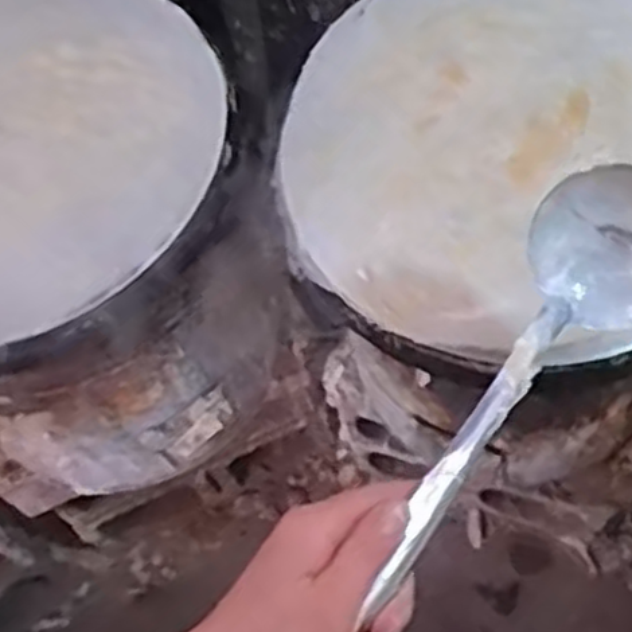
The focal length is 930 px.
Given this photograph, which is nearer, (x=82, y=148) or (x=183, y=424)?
(x=82, y=148)

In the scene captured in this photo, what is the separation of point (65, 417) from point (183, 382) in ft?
0.365

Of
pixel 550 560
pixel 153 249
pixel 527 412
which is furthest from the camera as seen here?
pixel 550 560

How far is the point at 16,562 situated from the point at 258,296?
0.632m

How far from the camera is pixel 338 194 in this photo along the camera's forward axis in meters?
0.746

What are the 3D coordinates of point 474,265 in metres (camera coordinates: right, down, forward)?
(0.119, -0.039, 0.694)

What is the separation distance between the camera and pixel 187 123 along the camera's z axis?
29.97 inches

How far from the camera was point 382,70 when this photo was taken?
0.788m

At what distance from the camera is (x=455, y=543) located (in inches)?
60.95

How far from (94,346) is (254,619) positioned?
380 mm

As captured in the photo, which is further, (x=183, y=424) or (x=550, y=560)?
(x=550, y=560)

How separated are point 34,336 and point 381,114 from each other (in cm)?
32.8

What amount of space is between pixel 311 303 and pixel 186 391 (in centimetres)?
23.3

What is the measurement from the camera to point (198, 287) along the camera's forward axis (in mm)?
817

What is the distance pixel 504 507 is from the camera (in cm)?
155.3

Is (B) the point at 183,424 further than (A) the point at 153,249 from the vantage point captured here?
Yes

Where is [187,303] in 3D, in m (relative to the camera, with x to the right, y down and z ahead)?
(-0.110, -0.013, 0.819)

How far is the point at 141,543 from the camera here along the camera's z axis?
160.1cm

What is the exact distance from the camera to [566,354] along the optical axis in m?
0.652

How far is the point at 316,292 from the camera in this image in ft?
2.393

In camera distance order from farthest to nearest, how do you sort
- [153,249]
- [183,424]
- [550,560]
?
[550,560], [183,424], [153,249]

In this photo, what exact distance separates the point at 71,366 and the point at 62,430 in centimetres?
14.1

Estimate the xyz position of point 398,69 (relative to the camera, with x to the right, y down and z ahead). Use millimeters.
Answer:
(72, -215, 789)
